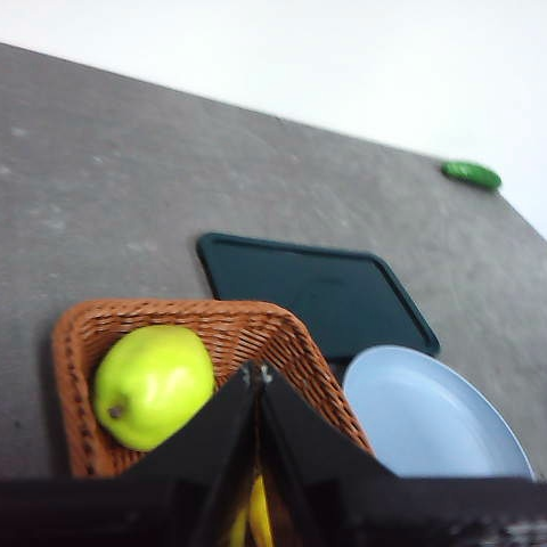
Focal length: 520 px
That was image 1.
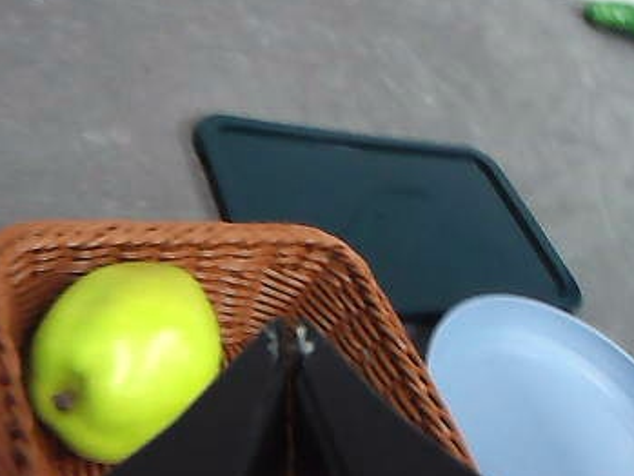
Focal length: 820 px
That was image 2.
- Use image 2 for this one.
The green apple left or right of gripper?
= left
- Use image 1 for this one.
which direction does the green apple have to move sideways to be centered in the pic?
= right
